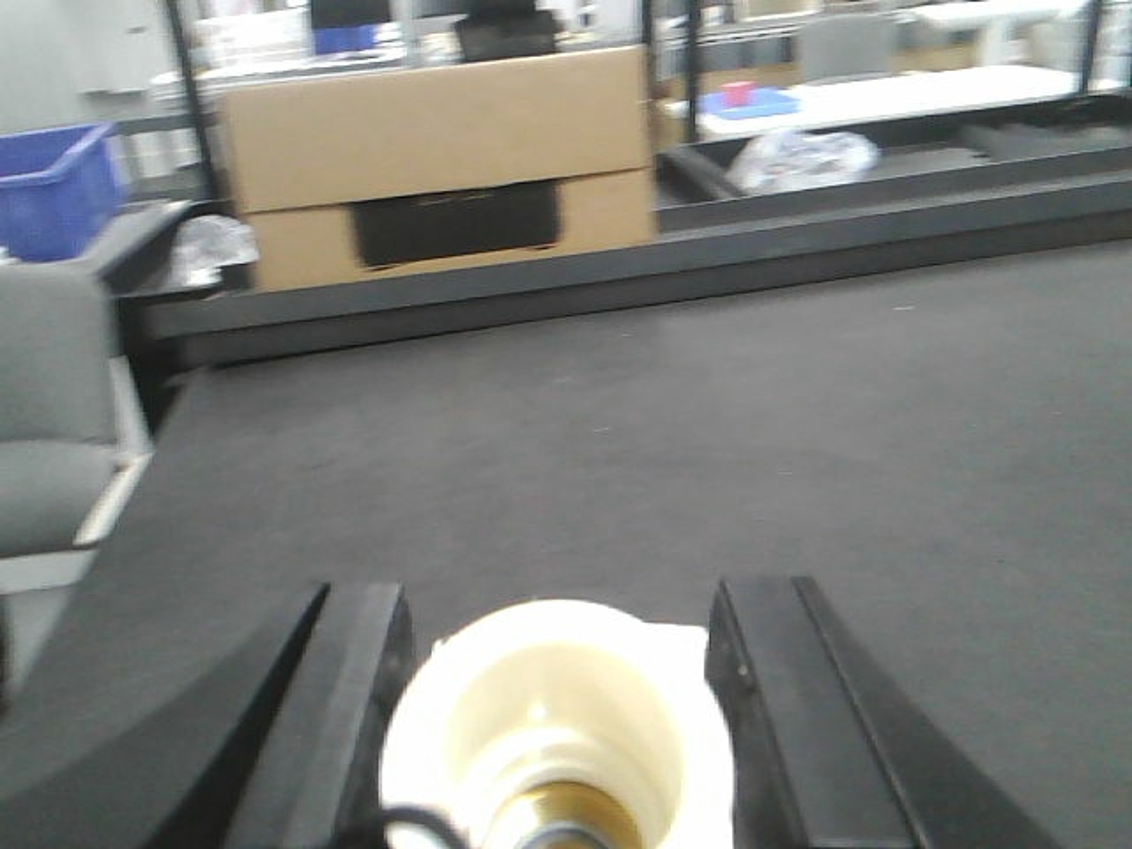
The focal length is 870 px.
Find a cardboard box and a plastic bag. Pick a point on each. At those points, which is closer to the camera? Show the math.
Cardboard box: at (402, 172), depth ≈ 98.2 cm
Plastic bag: at (784, 160), depth ≈ 181.1 cm
Comparison: 98.2 < 181.1
Closer: cardboard box
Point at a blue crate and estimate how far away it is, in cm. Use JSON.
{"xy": [61, 186], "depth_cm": 149.0}
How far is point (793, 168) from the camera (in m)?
1.805
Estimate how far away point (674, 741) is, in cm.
20.1
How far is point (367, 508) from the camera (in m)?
0.718
